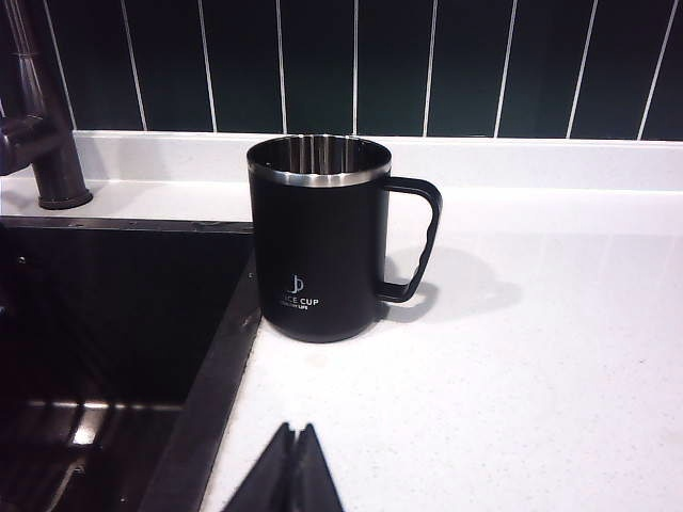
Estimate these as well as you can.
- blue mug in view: 0
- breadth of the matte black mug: 10.6 centimetres
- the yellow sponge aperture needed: Can't see any yellow sponge
